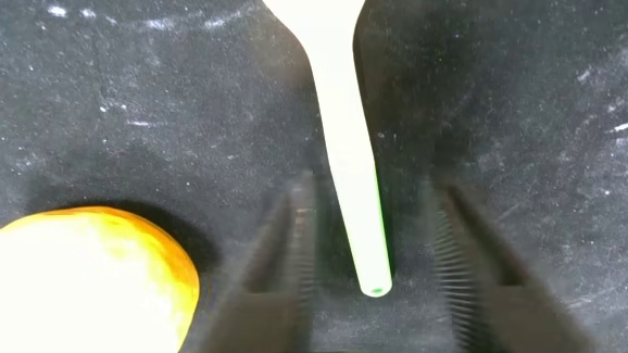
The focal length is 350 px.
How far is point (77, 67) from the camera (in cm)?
9.8
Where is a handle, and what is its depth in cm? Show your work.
Pixel: (346, 135)
Edge pixels: (332, 170), (372, 163)
Size in the image = sqrt((372 - 332)**2 + (170 - 163)**2) = 41 px
Actual size ~ 1.4 cm
Distance = focal length * actual size / size in the image = 350 * 1.4 / 41 = 12.0 cm
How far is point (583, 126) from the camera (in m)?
0.12
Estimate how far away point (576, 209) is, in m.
0.14
